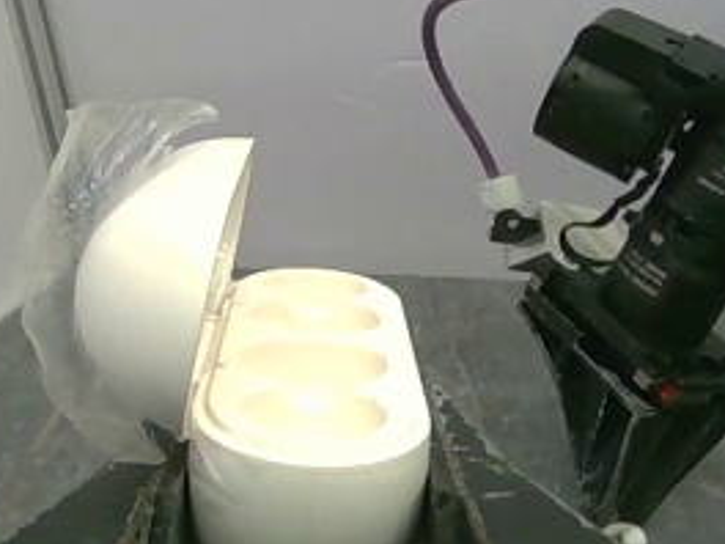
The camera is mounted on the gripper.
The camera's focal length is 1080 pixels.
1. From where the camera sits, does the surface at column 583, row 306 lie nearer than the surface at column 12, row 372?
yes
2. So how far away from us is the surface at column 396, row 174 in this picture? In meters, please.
0.901
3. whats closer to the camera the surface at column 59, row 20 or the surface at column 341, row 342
surface at column 341, row 342
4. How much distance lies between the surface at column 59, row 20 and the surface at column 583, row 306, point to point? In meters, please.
0.637
